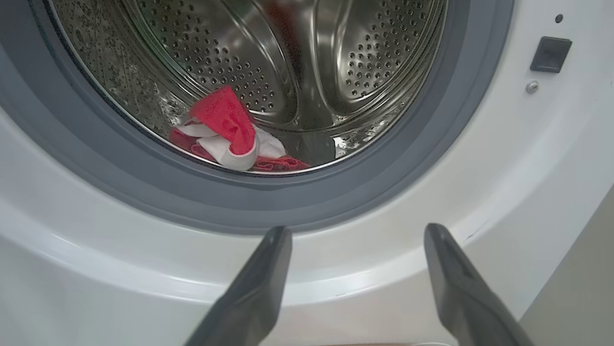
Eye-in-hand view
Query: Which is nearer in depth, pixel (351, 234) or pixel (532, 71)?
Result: Pixel (532, 71).
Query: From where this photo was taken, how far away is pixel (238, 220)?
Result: 10.9 inches.
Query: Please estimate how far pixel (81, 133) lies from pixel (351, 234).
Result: 8.1 inches.
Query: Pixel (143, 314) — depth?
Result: 12.6 inches.
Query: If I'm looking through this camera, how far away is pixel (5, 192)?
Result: 10.1 inches.
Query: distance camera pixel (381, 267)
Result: 11.6 inches.
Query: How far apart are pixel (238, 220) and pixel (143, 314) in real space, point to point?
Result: 5.3 inches.
